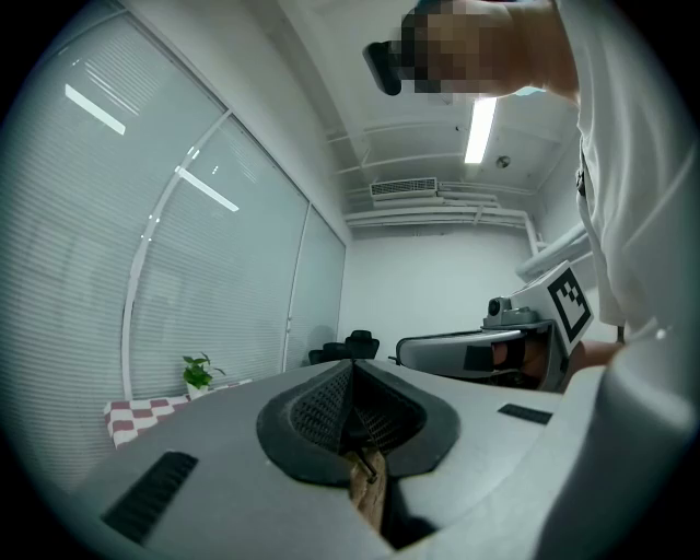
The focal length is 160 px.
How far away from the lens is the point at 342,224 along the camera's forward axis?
245.6 centimetres

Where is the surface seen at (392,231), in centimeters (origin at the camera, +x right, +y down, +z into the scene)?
(71.4, -80.2, 266.7)

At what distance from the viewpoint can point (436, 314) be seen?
2111mm

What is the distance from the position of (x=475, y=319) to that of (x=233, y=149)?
309.5cm

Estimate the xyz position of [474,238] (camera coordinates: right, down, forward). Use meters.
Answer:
(2.021, -0.649, 2.267)

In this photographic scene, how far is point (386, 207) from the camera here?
2.30 meters

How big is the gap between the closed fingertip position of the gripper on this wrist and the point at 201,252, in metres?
0.99

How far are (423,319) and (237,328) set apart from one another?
2147 mm

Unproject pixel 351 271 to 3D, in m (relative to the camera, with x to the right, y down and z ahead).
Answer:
(0.031, -0.111, 2.581)

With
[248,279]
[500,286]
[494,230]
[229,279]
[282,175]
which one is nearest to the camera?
[229,279]

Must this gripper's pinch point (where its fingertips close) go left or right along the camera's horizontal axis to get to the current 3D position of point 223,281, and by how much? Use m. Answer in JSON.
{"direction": "left", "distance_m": 0.733}

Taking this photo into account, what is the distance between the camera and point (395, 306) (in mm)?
2284

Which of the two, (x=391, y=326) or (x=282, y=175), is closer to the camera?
(x=282, y=175)

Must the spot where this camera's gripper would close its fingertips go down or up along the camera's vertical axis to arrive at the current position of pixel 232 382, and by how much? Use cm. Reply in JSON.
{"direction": "down", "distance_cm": 59.7}

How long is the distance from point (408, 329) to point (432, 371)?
7.424ft

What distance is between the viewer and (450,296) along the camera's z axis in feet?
6.99

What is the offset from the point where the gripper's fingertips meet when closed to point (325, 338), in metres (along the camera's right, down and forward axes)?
(-0.308, 0.686, 1.845)

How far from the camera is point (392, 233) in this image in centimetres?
265.4

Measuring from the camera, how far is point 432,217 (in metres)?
2.18

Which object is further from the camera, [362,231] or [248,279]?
[362,231]

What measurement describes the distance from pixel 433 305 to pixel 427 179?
1682mm

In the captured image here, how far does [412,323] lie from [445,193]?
6.269 ft

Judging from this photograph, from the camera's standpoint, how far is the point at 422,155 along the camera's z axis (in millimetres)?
1572

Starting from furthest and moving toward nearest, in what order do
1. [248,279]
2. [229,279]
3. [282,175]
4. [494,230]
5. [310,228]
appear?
[494,230] > [310,228] > [282,175] > [248,279] > [229,279]

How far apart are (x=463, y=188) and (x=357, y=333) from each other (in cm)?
270.0

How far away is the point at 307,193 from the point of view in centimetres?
155.5

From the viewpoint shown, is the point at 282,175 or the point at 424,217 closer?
the point at 282,175
